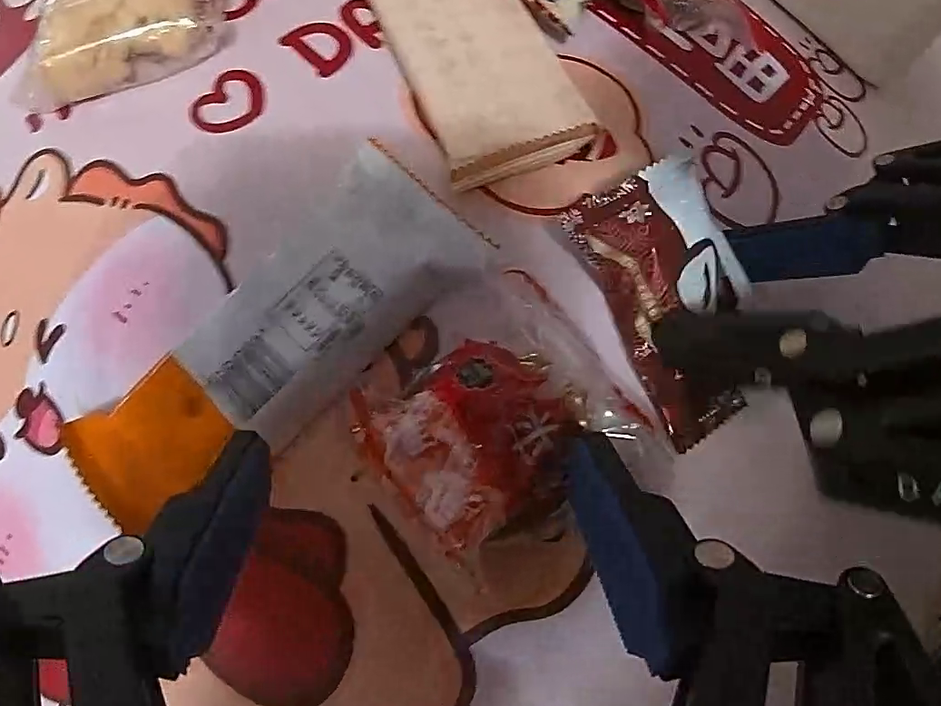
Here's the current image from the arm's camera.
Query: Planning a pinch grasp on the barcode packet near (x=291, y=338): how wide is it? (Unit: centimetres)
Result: 3.8 cm
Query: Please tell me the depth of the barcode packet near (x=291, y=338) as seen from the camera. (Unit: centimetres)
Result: 13.8 cm
